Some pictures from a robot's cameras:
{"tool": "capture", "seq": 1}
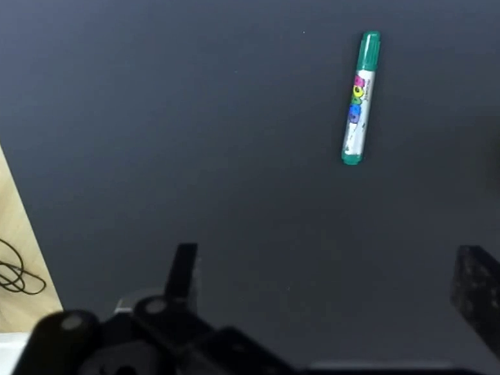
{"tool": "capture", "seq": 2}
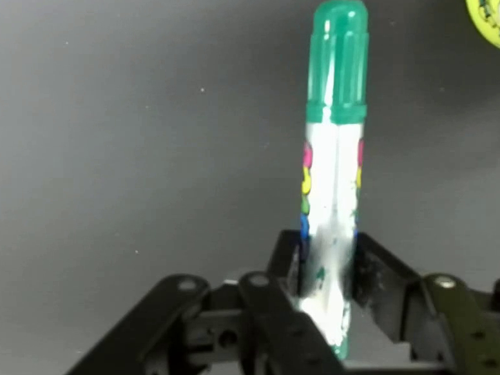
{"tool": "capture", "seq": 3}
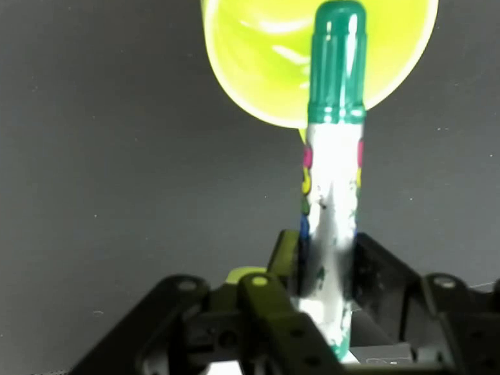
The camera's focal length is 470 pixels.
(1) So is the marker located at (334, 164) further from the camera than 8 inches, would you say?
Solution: no
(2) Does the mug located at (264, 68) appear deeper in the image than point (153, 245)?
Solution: no
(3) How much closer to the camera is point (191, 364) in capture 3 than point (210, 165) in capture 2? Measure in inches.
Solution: 6.5 inches
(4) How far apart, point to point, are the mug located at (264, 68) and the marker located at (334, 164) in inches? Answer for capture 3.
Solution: 3.7 inches
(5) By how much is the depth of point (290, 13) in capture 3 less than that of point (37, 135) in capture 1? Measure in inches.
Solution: 9.5 inches
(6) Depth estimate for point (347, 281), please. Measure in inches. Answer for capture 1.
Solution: 20.0 inches
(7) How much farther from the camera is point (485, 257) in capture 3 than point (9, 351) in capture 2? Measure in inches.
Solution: 4.4 inches
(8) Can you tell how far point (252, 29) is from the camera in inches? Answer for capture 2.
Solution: 9.1 inches
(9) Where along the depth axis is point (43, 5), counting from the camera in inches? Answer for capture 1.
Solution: 17.9 inches
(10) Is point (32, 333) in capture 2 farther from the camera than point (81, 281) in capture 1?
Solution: no
